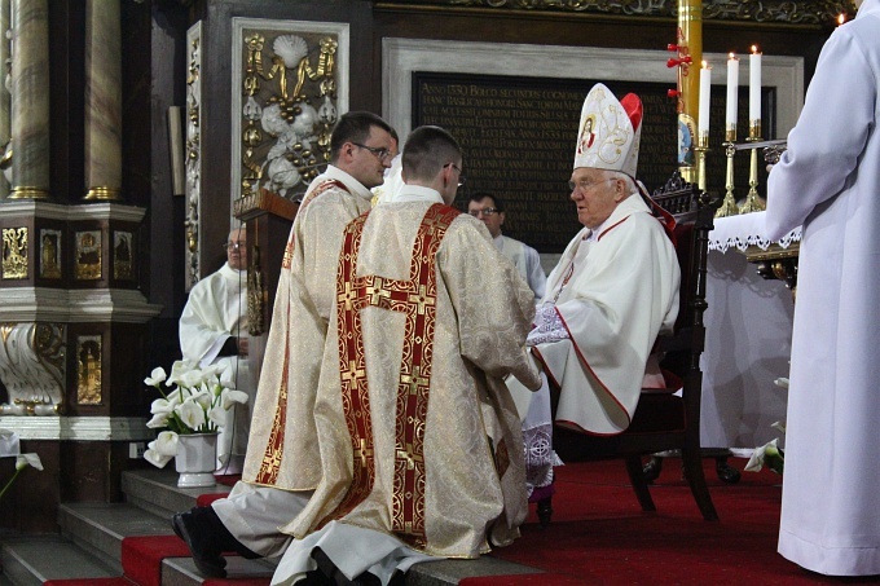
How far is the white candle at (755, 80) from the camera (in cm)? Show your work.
Edges: (755, 46), (754, 121)
Actual size ≈ 35.7 cm
Size in the image = √((755 - 754)² + (121 - 46)²) = 75 px
Focal length ≈ 1370 px
Depth = focal length · actual size / size in the image = 1370 · 35.7 / 75 = 652.1 cm
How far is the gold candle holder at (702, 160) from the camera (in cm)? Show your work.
Edges: (703, 132), (700, 189)
Actual size ≈ 28.9 cm
Size in the image = √((703 - 700)² + (189 - 132)²) = 57 px
Depth = focal length · actual size / size in the image = 1370 · 28.9 / 57 = 694.6 cm
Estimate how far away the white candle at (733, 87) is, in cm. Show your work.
Edges: (733, 53), (731, 131)
Actual size ≈ 37.3 cm
Size in the image = √((733 - 731)² + (131 - 53)²) = 78 px
Depth = focal length · actual size / size in the image = 1370 · 37.3 / 78 = 655.1 cm
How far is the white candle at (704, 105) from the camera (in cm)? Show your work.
Edges: (704, 60), (702, 140)
Actual size ≈ 38.9 cm
Size in the image = √((704 - 702)² + (140 - 60)²) = 80 px
Depth = focal length · actual size / size in the image = 1370 · 38.9 / 80 = 666.2 cm
